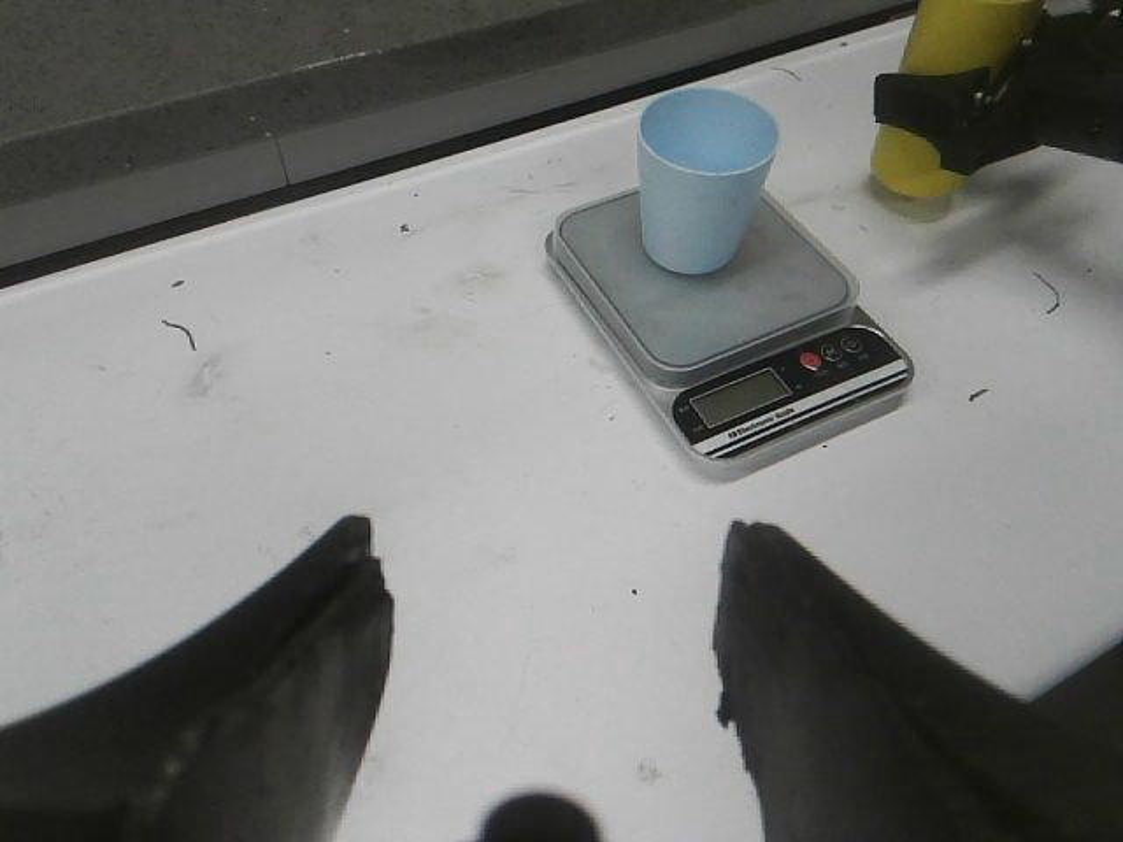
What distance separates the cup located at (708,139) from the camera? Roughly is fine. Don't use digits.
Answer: Four hundred eighty-nine millimetres.
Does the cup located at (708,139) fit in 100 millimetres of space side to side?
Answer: Yep.
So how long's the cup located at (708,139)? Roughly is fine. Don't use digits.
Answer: Ninety-nine millimetres.
